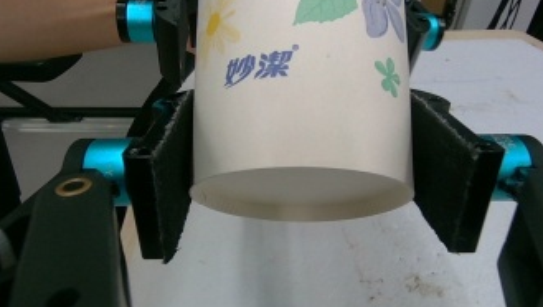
[request] Find the depth of pixel 428,243. In centimetres, please. Leave out the unit.
[reply] 24
[request] need distance pixel 428,243 to pixel 25,172
In centimetres, please. Leave out the unit.
[reply] 152
[request] Would you say pixel 301,63 is behind pixel 322,297, depth-wise, from the camera's view? True or false?
[reply] False
[request] How far away from the viewer does pixel 25,172 sit, in centimetres? Leave out the unit.
[reply] 135
